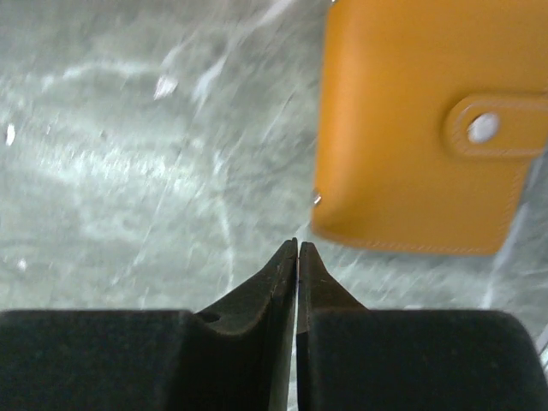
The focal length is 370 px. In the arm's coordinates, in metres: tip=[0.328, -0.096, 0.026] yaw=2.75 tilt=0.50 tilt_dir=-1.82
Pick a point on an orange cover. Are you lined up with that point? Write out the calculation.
Orange cover: pixel (434, 63)
Spot straight below the gripper: (302, 229)
Gap right in the image ~ 0.045 m
Gap up in the image ~ 0.071 m
Image right, in the arm's axes = (cos(yaw), sin(yaw)) = (cos(2.75), sin(2.75)) = (-0.924, 0.382)
Image up, in the arm's axes = (-sin(yaw), cos(yaw)) = (-0.382, -0.924)
Move = gap right * image right + gap up * image up = 0.045 * (-0.924, 0.382) + 0.071 * (-0.382, -0.924) = (-0.069, -0.048) m
Goal = tip + move = (0.328, -0.096) + (-0.069, -0.048) = (0.259, -0.144) m
Length of the move = sqrt((-0.069)**2 + (-0.048)**2) = 0.084 m
Lined up (within 0.02 m)? 0.084 >= 0.02, so no
